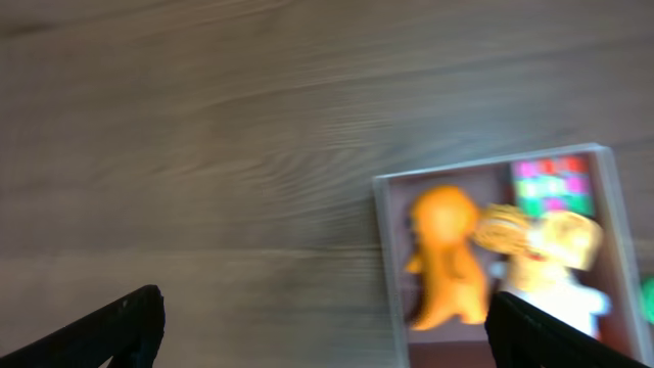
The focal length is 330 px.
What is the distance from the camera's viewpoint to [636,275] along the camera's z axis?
0.340 meters

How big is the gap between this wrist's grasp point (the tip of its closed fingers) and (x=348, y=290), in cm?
32.4

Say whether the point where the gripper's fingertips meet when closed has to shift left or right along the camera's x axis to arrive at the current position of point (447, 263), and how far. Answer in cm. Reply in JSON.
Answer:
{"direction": "right", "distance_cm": 11.7}

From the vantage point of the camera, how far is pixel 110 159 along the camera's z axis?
49.8 cm

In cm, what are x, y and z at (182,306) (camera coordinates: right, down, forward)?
(-20.0, 16.6, 45.3)

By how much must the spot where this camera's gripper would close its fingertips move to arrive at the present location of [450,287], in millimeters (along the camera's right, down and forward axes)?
(119, 65, 224)

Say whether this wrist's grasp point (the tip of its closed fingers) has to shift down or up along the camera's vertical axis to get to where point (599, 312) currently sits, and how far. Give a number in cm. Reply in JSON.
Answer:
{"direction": "down", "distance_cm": 7.6}

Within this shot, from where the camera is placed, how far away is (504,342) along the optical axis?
0.087 metres

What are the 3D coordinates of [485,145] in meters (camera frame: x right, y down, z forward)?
(0.182, -0.046, 0.382)

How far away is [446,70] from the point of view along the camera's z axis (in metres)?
0.399

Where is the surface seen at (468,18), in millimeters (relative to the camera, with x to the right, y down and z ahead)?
(169, -200, 397)

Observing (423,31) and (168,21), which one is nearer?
(423,31)

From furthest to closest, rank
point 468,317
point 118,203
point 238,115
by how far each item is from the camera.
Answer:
1. point 118,203
2. point 238,115
3. point 468,317

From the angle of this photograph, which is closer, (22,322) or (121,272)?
(121,272)

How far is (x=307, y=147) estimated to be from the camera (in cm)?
43.0

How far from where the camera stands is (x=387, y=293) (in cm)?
39.4

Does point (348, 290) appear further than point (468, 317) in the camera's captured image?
Yes

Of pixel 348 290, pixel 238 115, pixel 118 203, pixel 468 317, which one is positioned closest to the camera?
pixel 468 317

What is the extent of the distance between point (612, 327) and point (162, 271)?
0.515m

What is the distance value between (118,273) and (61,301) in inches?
4.37

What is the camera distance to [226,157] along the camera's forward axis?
0.455 m

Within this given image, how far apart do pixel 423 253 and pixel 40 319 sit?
58.1 cm

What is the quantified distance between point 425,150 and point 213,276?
0.321 m

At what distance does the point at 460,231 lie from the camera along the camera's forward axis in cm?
32.8

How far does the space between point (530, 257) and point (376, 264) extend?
162 mm

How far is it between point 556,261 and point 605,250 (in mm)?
40

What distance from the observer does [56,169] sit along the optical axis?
52.1 cm
